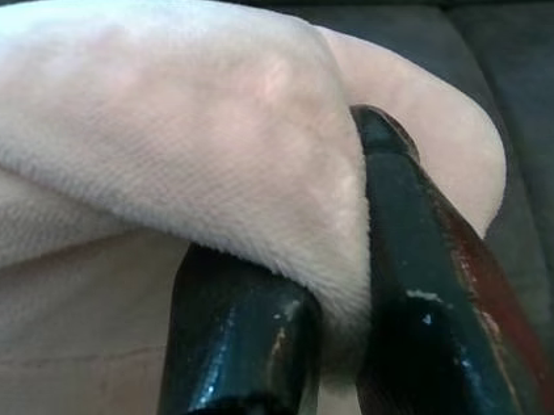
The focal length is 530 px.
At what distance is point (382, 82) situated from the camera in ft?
0.348

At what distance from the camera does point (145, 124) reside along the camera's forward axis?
2.32 inches

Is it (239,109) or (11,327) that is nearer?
(239,109)

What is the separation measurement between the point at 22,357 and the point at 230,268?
0.166 feet

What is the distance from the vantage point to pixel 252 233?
0.056 meters

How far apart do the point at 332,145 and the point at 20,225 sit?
4.0 centimetres

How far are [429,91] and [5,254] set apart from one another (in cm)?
8.6

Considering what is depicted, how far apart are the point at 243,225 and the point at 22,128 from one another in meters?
0.029

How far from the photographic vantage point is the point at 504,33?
0.776 metres

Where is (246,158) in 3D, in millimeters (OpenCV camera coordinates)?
(-4, -6, 59)

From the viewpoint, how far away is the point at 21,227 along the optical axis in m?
0.065

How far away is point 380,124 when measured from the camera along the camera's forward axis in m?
0.077

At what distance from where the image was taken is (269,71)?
0.065 metres

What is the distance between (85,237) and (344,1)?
2.784ft

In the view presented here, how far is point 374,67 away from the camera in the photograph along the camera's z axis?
0.352 feet

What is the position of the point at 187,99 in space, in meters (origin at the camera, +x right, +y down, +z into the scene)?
(-0.011, -0.013, 0.060)

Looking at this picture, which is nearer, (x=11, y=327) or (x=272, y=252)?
(x=272, y=252)

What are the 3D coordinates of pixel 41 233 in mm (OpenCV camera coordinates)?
(-30, 3, 66)

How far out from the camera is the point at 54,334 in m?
0.084

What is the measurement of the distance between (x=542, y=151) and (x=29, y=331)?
1.986 ft
